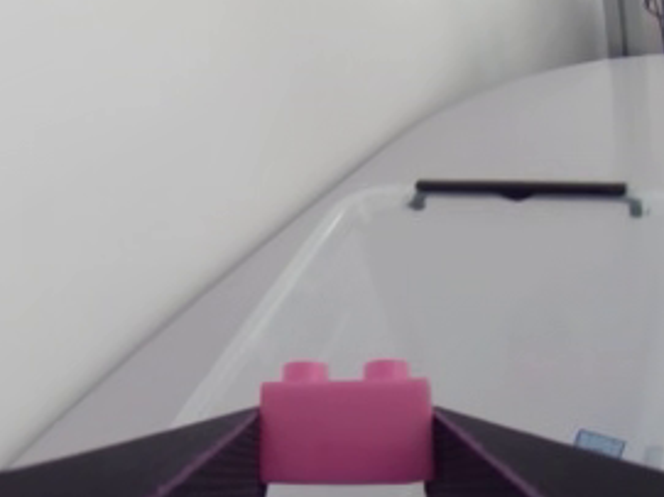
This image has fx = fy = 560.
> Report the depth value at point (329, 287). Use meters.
0.269 m
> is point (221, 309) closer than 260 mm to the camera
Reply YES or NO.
NO
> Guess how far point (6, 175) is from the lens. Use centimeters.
43.1 cm
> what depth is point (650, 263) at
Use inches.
9.4 in
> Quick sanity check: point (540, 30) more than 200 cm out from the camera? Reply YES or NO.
NO
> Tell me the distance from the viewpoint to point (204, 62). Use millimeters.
550 mm
